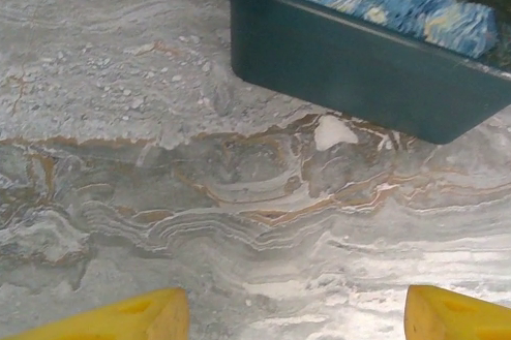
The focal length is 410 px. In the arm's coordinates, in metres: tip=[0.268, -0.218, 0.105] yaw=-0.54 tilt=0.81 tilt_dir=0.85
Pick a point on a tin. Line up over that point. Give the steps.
Tin: at (388, 74)
Going straight down, the gripper lands at: (253, 302)
Offset right in the picture ≈ 0.045 m
Offset up in the picture ≈ 0.084 m
Picture right, in the arm's axes = (cos(yaw), sin(yaw)) = (cos(-0.54), sin(-0.54)) = (0.858, -0.514)
Picture up, in the arm's axes = (-sin(yaw), cos(yaw)) = (0.514, 0.858)
Move = offset right * picture right + offset up * picture up = 0.045 * (0.858, -0.514) + 0.084 * (0.514, 0.858) = (0.082, 0.049) m
Goal = tip + move = (0.268, -0.218) + (0.082, 0.049) = (0.350, -0.169) m
Distance to move = sqrt(0.082^2 + 0.049^2) = 0.096 m
Lined up before the move (within 0.02 m)? 0.096 >= 0.02, so no
